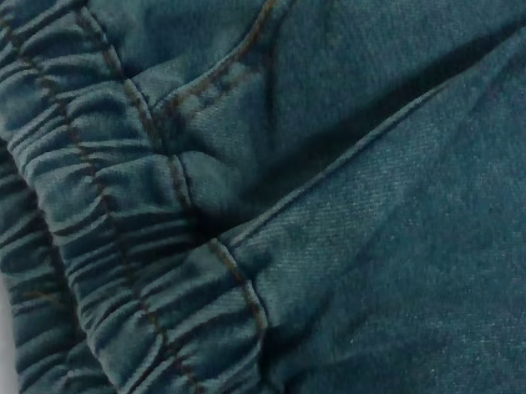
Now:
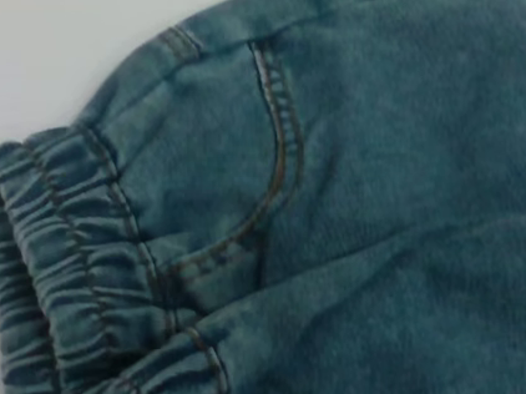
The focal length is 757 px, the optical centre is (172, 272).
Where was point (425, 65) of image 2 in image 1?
out of view
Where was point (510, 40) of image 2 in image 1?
out of view
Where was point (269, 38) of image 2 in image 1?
out of view
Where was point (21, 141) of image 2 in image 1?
out of view
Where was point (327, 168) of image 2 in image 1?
out of view
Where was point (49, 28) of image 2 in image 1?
out of view
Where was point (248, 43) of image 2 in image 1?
out of view
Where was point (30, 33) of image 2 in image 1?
out of view
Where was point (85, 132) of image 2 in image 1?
out of view
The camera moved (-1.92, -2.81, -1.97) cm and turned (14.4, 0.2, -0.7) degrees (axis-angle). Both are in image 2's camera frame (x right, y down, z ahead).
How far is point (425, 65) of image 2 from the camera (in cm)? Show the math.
Match in image 1: out of view, so can't triangulate
Depth ≈ 31.2 cm
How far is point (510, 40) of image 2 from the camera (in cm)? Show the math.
Match in image 1: out of view, so can't triangulate
Depth ≈ 31.7 cm
